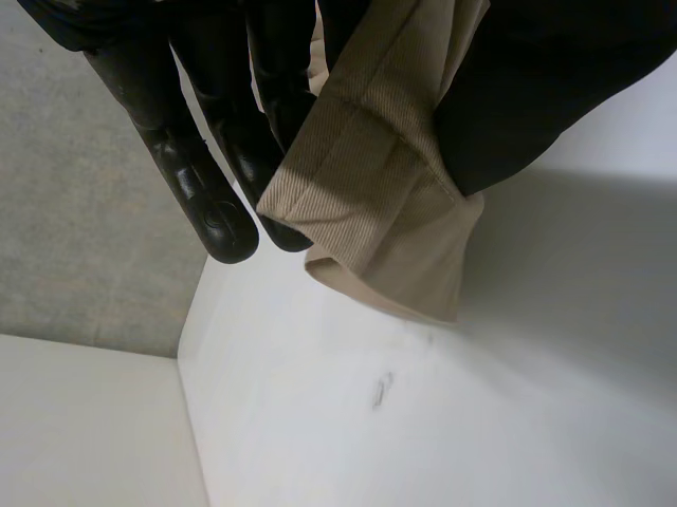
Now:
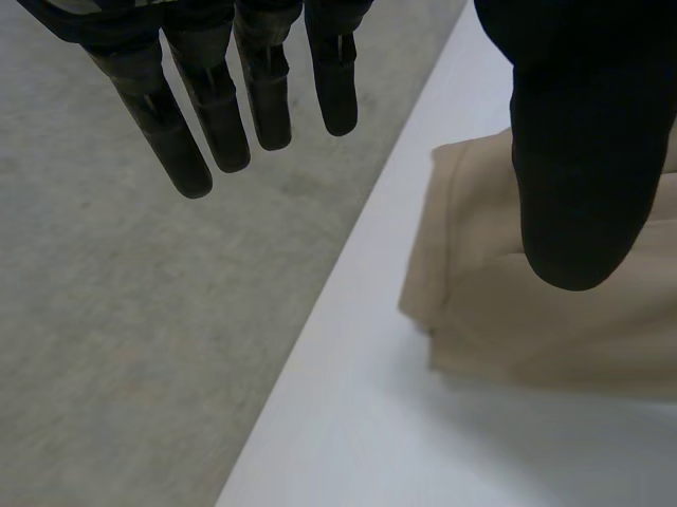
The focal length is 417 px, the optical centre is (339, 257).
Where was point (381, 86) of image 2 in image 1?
out of view
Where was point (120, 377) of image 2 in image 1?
[110, 191]
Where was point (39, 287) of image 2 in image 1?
[26, 124]
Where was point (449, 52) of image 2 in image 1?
out of view
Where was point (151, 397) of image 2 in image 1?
[137, 205]
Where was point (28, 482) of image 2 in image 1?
[65, 265]
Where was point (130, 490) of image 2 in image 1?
[138, 269]
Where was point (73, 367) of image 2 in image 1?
[72, 185]
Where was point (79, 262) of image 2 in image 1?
[52, 101]
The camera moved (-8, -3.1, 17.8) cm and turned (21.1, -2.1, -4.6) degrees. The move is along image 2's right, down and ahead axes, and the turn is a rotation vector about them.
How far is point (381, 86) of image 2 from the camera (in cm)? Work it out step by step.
Same point in image 1: out of view, so can't triangulate
Depth: about 66.8 cm
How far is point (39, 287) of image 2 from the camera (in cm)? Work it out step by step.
Same point in image 1: (26, 124)
Lens distortion: small
Corrected for the turn = (26, 124) rotated by (-21.1, 2.1, 4.6) degrees = (70, 261)
Disparity in x = 70 - 39 = 31 px
Pixels from centre = 70 - 339 = -269 px
Depth = (focal length * move right - pixels from centre * move ahead) / disparity = (417 * (-8) - (-269) * 17.8) / 31 = (-3336 - (-4788.2)) / 31 = 1452.2 / 31 = 46.8 cm
